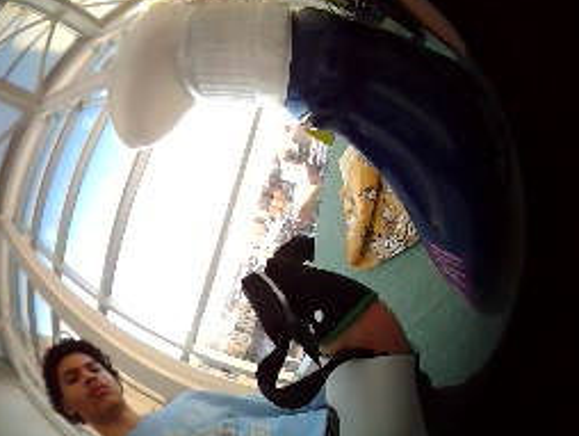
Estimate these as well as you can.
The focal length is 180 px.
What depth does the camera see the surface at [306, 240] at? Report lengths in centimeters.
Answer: I'd say 100.3 cm.
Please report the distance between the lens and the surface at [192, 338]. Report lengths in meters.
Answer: Its depth is about 1.224 m.
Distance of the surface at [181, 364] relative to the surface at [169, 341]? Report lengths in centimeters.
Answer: They're about 35.0 cm apart.
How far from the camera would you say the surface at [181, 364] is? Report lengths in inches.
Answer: Roughly 39.1 in.
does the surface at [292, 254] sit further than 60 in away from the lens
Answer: no
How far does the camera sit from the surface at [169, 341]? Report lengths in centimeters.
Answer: Depth: 120.6 cm.
